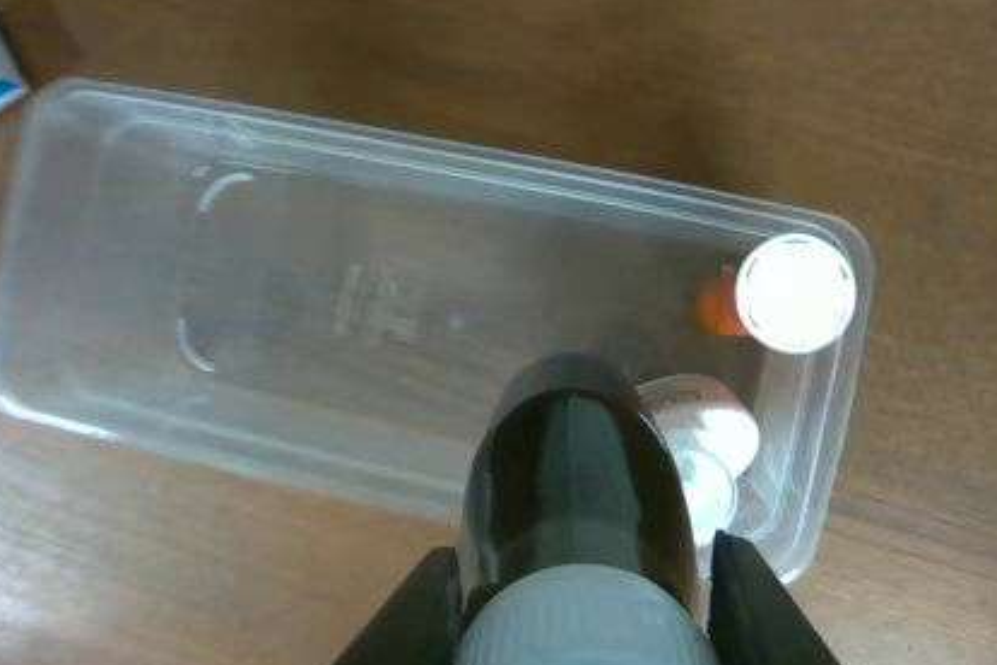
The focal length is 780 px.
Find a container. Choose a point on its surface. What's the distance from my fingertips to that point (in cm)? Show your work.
Where the fingertips would meet: pixel (552, 591), depth ≈ 9.5 cm
Container: pixel (290, 280), depth ≈ 39.1 cm
Ahead = object depth - fingertip depth = 39.1 - 9.5 = 29.6 cm
Right of the fingertips ≈ -13.2 cm
Down from the fingertips ≈ -4.6 cm
Total distance = sqrt(ahead^2 + right^2 + down^2) = sqrt(29.6^2 + (-13.2)^2 + (-4.6)^2) = 32.7 cm
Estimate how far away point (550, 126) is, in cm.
38.2
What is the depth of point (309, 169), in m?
0.391
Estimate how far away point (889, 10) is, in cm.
36.8
